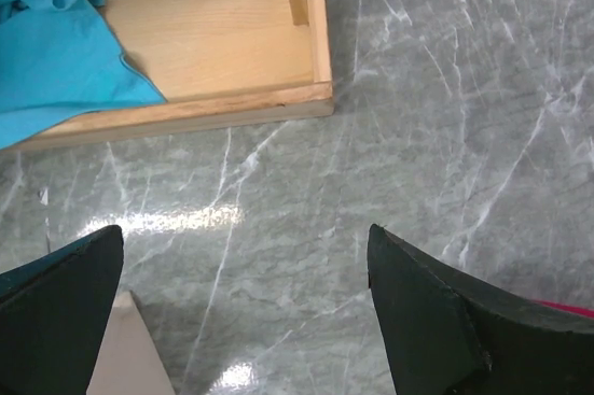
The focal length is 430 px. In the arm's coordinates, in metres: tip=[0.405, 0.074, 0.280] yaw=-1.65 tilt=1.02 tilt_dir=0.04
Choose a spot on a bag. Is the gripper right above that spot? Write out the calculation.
Bag: at (125, 381)
Going straight down, the gripper lands at: (306, 240)
Gap right in the image ≈ -0.159 m
Gap up in the image ≈ -0.128 m
Image right, in the arm's axes = (cos(yaw), sin(yaw)) = (cos(-1.65), sin(-1.65)) = (-0.079, -0.997)
Image up, in the arm's axes = (-sin(yaw), cos(yaw)) = (0.997, -0.079)
Move = gap right × image right + gap up × image up = -0.159 × (-0.079, -0.997) + (-0.128) × (0.997, -0.079) = (-0.115, 0.169) m
Target = tip + move = (0.405, 0.074) + (-0.115, 0.169) = (0.290, 0.243) m
Length of the move = √((-0.115)² + 0.169²) = 0.204 m
Lined up (within 0.02 m)? 0.204 ≥ 0.02, so no
